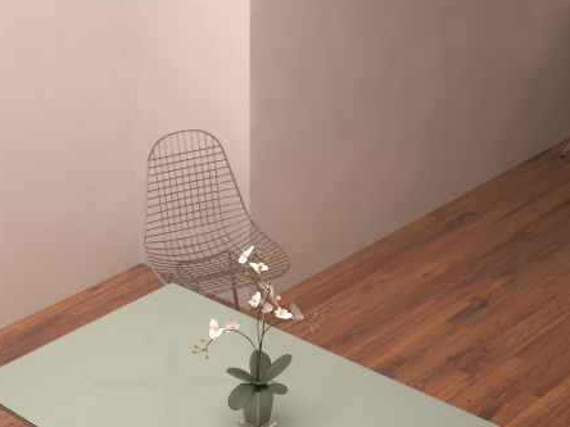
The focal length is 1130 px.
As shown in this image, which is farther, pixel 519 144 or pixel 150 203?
pixel 519 144

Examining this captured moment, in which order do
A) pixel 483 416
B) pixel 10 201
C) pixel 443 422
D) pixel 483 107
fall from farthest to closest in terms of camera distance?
pixel 483 107, pixel 10 201, pixel 483 416, pixel 443 422

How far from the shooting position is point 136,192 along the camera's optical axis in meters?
5.41

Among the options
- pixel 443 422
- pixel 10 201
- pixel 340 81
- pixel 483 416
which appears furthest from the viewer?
pixel 340 81

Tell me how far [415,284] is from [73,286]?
62.6 inches

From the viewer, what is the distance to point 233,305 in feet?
17.0

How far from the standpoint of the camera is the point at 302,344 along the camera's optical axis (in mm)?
3791

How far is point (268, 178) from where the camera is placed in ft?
16.4

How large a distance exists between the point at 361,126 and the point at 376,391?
82.8 inches

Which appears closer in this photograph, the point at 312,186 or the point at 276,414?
the point at 276,414

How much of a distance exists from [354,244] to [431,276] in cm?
42

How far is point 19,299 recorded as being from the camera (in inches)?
197

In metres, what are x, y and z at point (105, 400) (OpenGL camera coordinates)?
(-0.55, -0.58, -3.46)

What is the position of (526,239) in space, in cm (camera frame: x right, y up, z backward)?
(119, -14, -583)

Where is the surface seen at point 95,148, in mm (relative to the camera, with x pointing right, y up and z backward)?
(-847, 294, -5133)

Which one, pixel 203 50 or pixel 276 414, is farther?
pixel 203 50

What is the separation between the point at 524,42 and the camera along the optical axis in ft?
20.8

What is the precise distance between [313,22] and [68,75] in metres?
1.05

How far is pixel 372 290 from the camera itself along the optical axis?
5.33 metres

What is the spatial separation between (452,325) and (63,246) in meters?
1.77

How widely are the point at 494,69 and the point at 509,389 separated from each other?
215cm

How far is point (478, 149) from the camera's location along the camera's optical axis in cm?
631

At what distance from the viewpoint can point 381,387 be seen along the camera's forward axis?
356cm
